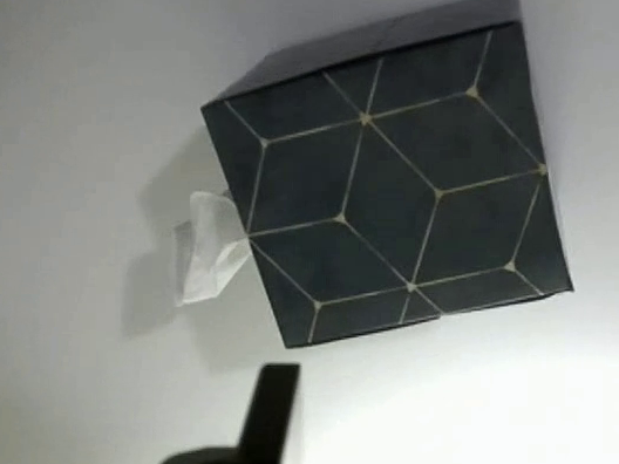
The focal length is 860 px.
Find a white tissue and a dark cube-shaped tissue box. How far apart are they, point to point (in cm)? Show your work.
White tissue: pixel (211, 250), depth ≈ 49.4 cm
Dark cube-shaped tissue box: pixel (395, 186), depth ≈ 34.6 cm
Gap in the image plane ≈ 10.1 cm
Depth gap = 49.4 - 34.6 = 14.8 cm
Total distance = √(gap in the image plane² + depth gap²) = √(10.1² + 14.8²) = 17.9 cm
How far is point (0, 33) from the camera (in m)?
0.453
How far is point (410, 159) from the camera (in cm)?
34.0
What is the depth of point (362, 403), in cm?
52.9
